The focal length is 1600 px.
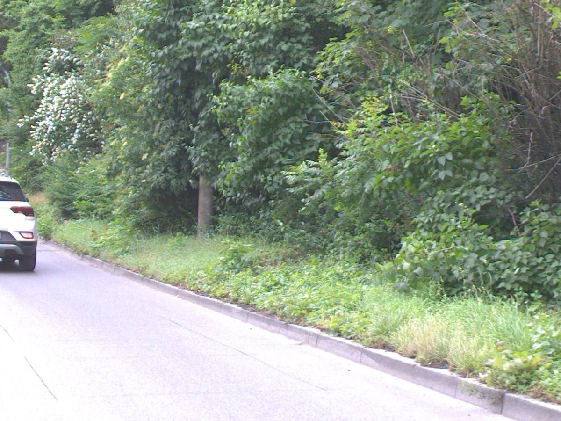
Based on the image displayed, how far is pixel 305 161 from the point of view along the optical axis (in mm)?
20982

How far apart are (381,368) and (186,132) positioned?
14059 millimetres

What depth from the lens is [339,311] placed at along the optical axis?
15.9 m

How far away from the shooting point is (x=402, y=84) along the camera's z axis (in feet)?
62.2

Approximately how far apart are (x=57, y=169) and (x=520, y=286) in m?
35.8

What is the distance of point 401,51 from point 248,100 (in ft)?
10.2

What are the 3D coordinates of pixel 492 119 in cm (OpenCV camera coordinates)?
(222, -95, 1675)

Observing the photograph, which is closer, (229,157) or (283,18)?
(283,18)

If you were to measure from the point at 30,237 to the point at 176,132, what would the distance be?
10.9 feet

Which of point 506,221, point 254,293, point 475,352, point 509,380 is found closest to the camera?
point 509,380

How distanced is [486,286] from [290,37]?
7482mm

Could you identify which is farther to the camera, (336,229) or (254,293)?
(336,229)

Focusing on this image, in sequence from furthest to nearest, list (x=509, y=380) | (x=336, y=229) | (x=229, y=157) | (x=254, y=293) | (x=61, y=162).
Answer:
(x=61, y=162)
(x=229, y=157)
(x=336, y=229)
(x=254, y=293)
(x=509, y=380)

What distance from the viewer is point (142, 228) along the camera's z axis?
2768 cm

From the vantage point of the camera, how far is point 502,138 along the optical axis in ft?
51.2

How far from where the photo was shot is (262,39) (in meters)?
22.1

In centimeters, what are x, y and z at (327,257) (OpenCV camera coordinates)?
(60, 60, 2081)

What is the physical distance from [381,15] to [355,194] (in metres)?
2.29

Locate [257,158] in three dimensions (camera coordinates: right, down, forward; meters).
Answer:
(-0.31, -0.69, 21.45)

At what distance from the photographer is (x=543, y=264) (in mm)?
14784

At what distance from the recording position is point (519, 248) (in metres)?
14.7

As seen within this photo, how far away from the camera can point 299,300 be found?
56.9 feet
